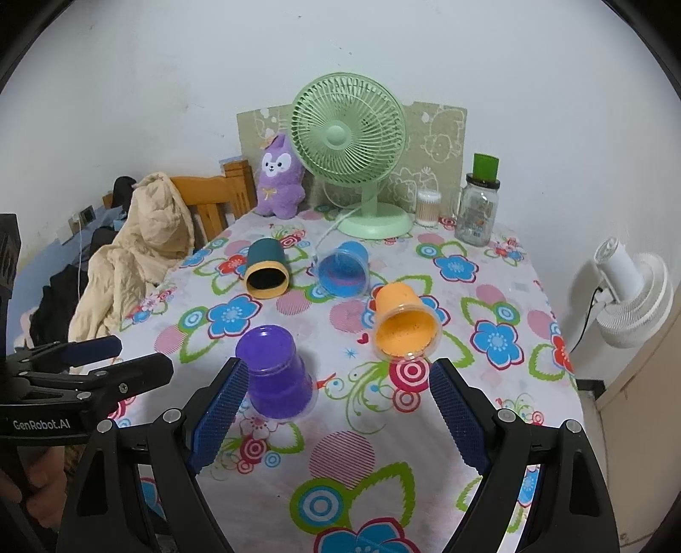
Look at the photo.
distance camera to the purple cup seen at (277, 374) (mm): 203
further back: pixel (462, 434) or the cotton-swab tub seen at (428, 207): cotton-swab tub seen at (428, 207)
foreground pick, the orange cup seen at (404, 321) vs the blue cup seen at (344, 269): orange cup
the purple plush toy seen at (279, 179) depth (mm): 574
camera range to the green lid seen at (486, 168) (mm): 397
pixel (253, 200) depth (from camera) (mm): 712
